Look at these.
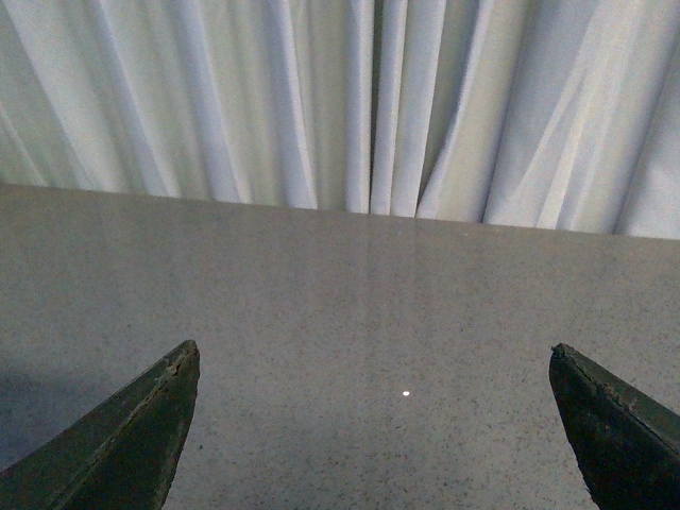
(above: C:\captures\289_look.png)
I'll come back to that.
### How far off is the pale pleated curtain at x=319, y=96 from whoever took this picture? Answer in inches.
Depth: 24.2 in.

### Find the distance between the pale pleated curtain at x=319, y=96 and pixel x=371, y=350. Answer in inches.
About 15.2 in apart.

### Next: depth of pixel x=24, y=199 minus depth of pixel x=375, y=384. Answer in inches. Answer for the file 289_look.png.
Something like 14.7 in.

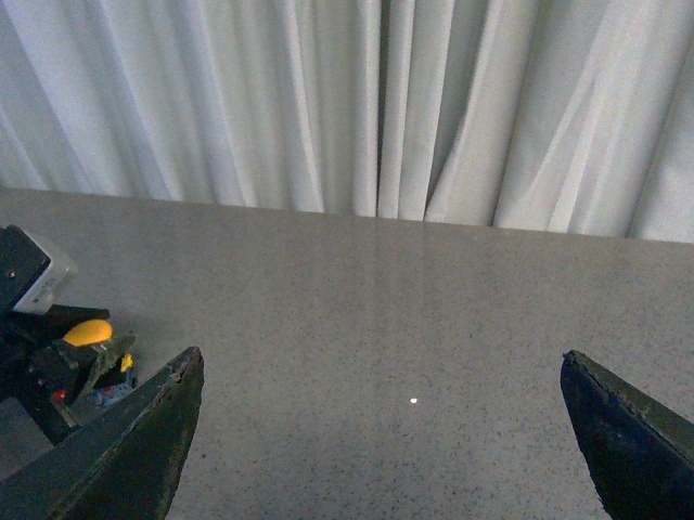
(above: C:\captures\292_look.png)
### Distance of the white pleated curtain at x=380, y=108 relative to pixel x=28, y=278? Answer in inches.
About 18.2 in, straight-line.

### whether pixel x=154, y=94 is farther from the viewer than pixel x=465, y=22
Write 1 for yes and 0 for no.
1

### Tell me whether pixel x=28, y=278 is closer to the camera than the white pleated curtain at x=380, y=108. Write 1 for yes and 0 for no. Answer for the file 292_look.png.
1

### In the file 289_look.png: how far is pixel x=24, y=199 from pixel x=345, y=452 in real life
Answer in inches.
I get 29.9 in.

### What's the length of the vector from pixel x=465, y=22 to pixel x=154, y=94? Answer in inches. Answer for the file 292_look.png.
My estimate is 18.4 in.

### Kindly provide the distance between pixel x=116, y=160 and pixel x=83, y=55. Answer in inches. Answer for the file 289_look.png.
My estimate is 7.0 in.

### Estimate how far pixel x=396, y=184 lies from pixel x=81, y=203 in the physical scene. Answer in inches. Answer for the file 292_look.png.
That's roughly 21.6 in.

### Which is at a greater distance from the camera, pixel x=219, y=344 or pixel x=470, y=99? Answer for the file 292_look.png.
Pixel x=470, y=99 is the farther one.

